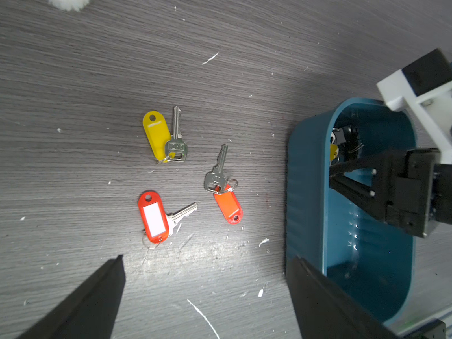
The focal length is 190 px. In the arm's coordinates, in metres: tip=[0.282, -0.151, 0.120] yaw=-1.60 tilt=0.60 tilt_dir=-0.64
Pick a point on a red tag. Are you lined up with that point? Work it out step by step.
Red tag: at (149, 202)
Going straight down, the gripper lands at: (164, 219)
Offset right in the picture: about -0.014 m
Offset up in the picture: about 0.017 m
Picture right, in the arm's axes = (cos(yaw), sin(yaw)) = (cos(-1.60), sin(-1.60)) = (-0.029, -1.000)
Picture up, in the arm's axes = (-sin(yaw), cos(yaw)) = (1.000, -0.029)
Move = offset right * picture right + offset up * picture up = -0.014 * (-0.029, -1.000) + 0.017 * (1.000, -0.029) = (0.017, 0.014) m
Target = tip + move = (0.282, -0.151) + (0.017, 0.014) = (0.299, -0.137) m
Distance to move = sqrt(0.017^2 + 0.014^2) = 0.022 m
Lined up (within 0.02 m)? 0.022 >= 0.02, so no
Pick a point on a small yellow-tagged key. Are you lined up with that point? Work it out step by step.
Small yellow-tagged key: at (155, 126)
Going straight down, the gripper lands at: (164, 219)
Offset right in the picture: about -0.010 m
Offset up in the picture: about 0.087 m
Picture right, in the arm's axes = (cos(yaw), sin(yaw)) = (cos(-1.60), sin(-1.60)) = (-0.029, -1.000)
Picture up, in the arm's axes = (-sin(yaw), cos(yaw)) = (1.000, -0.029)
Move = offset right * picture right + offset up * picture up = -0.010 * (-0.029, -1.000) + 0.087 * (1.000, -0.029) = (0.087, 0.007) m
Target = tip + move = (0.282, -0.151) + (0.087, 0.007) = (0.369, -0.144) m
Distance to move = sqrt(0.087^2 + 0.007^2) = 0.087 m
Lined up (within 0.02 m)? 0.087 >= 0.02, so no
